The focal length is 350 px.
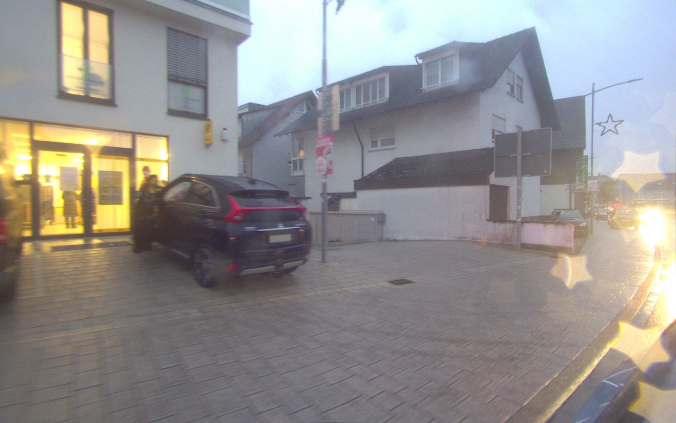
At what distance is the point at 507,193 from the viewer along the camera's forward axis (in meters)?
15.0

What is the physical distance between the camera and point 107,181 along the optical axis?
9.37 metres

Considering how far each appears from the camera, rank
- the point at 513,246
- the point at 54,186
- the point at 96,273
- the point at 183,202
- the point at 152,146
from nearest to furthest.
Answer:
1. the point at 96,273
2. the point at 183,202
3. the point at 54,186
4. the point at 152,146
5. the point at 513,246

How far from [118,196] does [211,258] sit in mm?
5948

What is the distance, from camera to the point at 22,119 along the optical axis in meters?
8.19

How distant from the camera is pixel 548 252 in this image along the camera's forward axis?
11.4m

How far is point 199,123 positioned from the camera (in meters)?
10.8

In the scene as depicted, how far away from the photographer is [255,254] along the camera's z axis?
5.25 meters

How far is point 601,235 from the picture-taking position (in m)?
18.7

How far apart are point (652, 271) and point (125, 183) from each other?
13.8 meters

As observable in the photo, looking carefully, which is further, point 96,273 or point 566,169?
point 566,169

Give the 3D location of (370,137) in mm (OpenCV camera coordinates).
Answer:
(2264, -4045, 21100)

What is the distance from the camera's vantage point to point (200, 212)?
557 cm

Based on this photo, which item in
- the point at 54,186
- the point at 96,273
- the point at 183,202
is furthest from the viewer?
the point at 54,186

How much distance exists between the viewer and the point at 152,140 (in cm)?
1032

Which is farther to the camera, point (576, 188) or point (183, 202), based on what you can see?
point (576, 188)

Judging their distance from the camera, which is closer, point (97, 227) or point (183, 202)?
point (183, 202)

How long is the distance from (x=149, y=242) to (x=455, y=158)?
43.3 feet

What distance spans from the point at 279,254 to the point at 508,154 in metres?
10.1

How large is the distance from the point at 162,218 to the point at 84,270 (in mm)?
1519

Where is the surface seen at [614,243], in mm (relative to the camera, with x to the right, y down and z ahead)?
(12015, 1458, 14955)

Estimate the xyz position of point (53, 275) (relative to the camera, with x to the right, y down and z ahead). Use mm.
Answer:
(-4231, 985, 5279)

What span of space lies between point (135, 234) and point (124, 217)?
4498 mm
